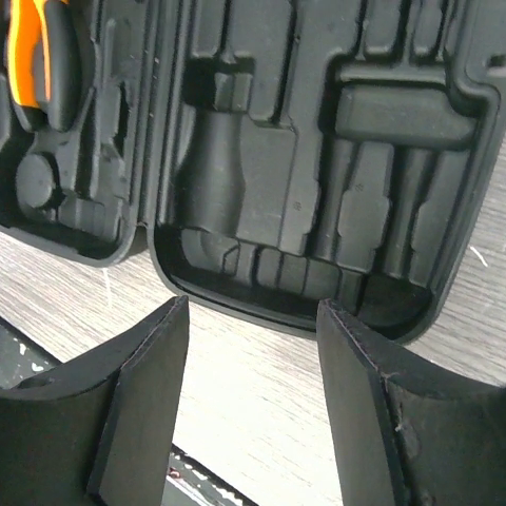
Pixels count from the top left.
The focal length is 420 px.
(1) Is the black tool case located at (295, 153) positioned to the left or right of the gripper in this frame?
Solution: right
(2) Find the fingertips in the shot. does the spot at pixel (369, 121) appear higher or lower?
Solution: higher
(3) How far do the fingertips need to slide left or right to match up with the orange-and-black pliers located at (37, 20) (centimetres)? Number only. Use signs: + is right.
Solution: -12.5
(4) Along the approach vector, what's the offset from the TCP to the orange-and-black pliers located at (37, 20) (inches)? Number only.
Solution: 6.8
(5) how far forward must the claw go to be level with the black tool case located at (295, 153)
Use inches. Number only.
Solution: 2.6
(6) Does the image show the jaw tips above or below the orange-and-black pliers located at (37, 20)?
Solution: below
